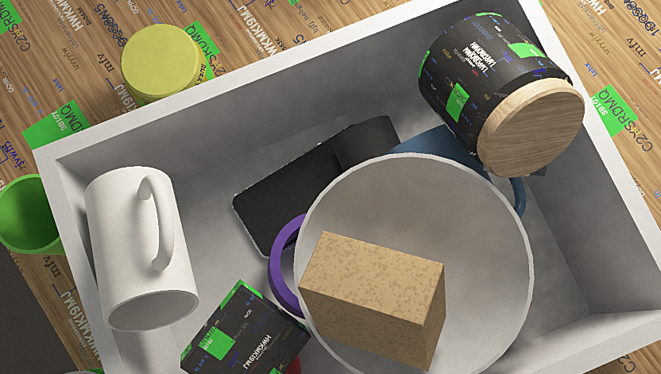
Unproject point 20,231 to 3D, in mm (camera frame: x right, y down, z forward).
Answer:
(-275, 39, 587)

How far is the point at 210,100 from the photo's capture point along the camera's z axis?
0.506 m

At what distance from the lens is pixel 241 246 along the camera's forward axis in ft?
2.118

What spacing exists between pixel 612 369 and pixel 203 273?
0.394 meters

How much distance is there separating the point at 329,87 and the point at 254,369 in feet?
0.807

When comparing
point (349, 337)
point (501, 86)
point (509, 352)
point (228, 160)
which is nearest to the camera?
point (501, 86)

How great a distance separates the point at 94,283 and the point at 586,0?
21.98 inches

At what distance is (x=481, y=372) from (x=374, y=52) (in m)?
0.280

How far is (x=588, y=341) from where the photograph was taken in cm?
48.6

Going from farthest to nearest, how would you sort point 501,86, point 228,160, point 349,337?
point 228,160 > point 349,337 > point 501,86

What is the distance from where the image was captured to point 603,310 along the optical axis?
595 millimetres

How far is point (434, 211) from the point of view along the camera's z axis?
51.5 cm

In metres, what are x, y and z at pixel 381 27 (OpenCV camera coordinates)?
(0.039, -0.123, 0.512)

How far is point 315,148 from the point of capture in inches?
25.86

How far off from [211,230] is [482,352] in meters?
0.291

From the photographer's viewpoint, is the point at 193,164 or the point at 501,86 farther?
the point at 193,164

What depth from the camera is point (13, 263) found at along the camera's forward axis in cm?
145.2

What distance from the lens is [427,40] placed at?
0.572 meters

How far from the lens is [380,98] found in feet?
2.193

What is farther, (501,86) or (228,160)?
(228,160)

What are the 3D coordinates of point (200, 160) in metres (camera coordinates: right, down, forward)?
(-0.123, -0.026, 0.626)

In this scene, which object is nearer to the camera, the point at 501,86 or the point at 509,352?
the point at 501,86

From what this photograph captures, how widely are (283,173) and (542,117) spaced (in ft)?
0.914
